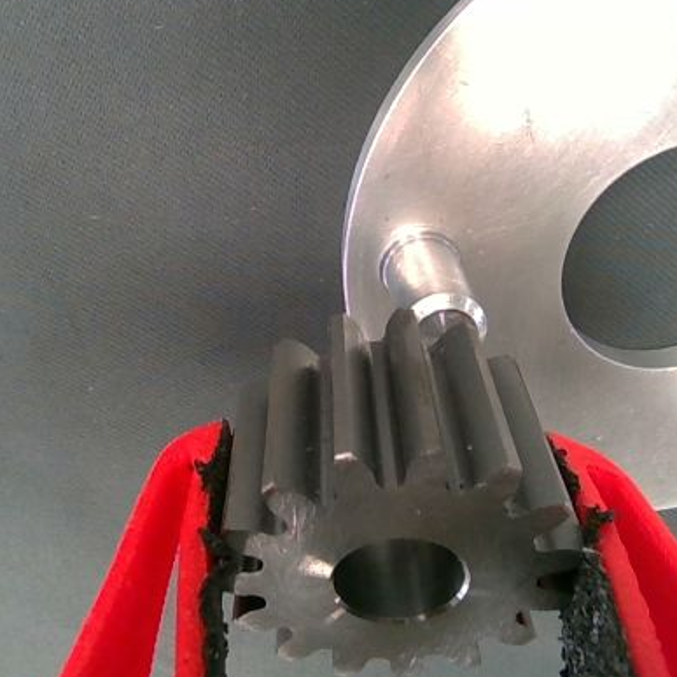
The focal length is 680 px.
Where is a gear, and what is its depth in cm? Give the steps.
Position in the image: (401, 522)
Endpoints: (226, 512), (556, 471)
Size in pixels = sqrt((556 - 226)^2 + (512 - 471)^2) = 333 px
Actual size: about 3.6 cm
Depth = focal length * actual size / size in pixels = 680 * 3.6 / 333 = 7.4 cm
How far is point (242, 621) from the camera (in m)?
0.082
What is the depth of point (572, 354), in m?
0.146
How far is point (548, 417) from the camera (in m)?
0.154
